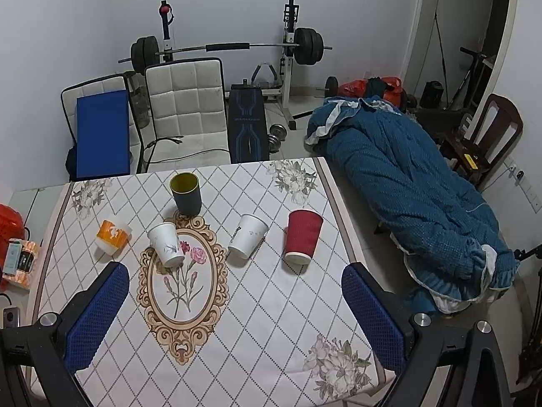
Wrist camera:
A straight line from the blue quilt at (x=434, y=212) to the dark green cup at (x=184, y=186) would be 1173 millimeters long.
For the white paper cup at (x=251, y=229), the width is 61 millimeters.
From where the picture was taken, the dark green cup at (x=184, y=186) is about 653 millimeters away.
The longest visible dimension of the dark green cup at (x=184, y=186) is 118 millimeters.
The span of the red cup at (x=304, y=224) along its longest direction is 128 millimeters.
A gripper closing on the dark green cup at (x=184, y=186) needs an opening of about 66 millimeters.
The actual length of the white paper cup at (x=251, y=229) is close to 98 millimeters.
